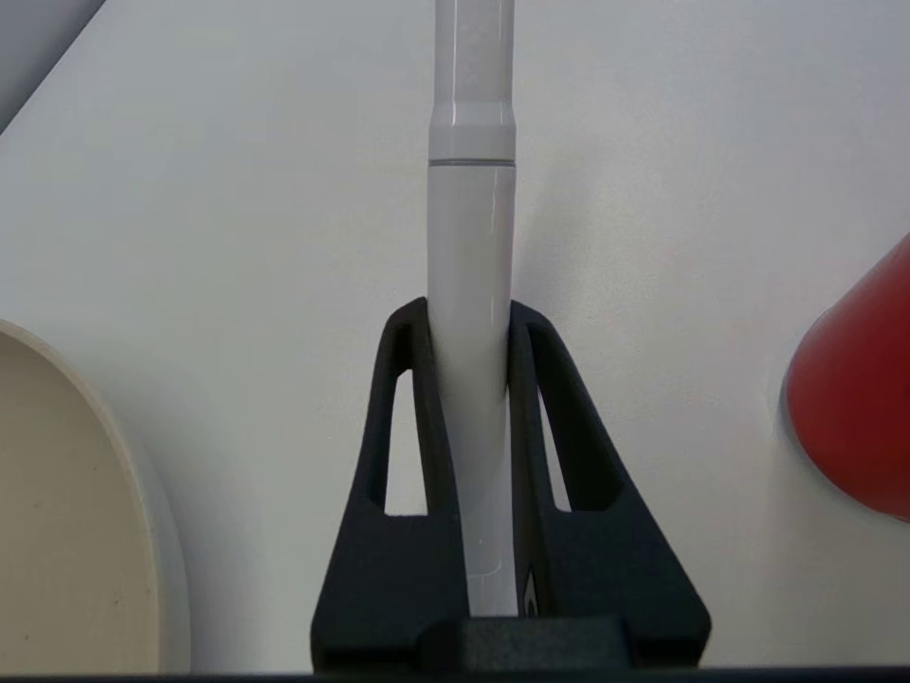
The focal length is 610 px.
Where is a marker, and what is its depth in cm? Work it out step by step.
Pixel: (472, 237)
Endpoints: (428, 308), (509, 307)
Apparent span = √((509 - 428)² + (308 - 307)²) = 81 px
True span ≈ 1.5 cm
Distance from the camera = focal length × true span / apparent span = 610 × 1.5 / 81 = 11.3 cm
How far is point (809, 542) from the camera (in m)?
0.145
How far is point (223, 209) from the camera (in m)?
0.228
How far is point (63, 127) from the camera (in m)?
0.267
